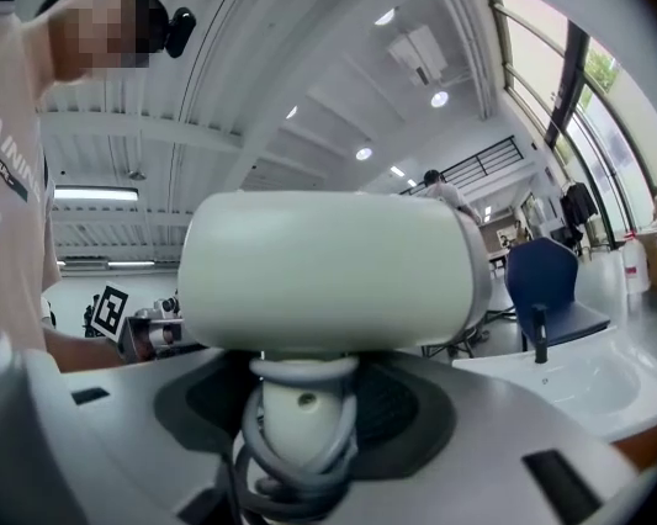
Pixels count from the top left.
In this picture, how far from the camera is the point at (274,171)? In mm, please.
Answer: Around 6701 millimeters.
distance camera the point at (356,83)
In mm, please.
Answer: 3849 millimeters, roughly.
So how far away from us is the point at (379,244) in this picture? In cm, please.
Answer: The camera is 7 centimeters from the point at (379,244).
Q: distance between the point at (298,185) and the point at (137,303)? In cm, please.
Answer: They're about 750 centimeters apart.
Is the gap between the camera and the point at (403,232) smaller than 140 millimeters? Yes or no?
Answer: Yes.
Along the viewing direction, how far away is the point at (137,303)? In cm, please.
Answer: 317 centimeters, roughly.
